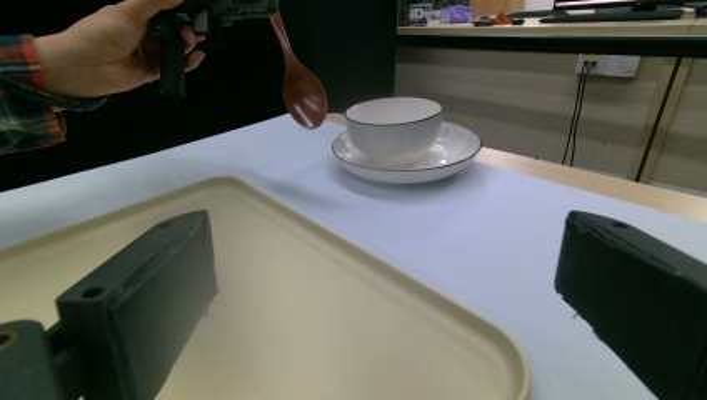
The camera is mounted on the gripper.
13 cm: is pixel (x=651, y=319) farther than that from the camera? (yes/no)
No.
Pick the nearer of pixel (x=499, y=332) and pixel (x=247, y=280).
pixel (x=499, y=332)
Checking: how far is pixel (x=190, y=370) from my camera right now? Give it in centimetres. Digits only.
21.3
Where along the depth axis is pixel (x=334, y=365), counting from the camera? Give it in centimetres. Digits only.
21.0
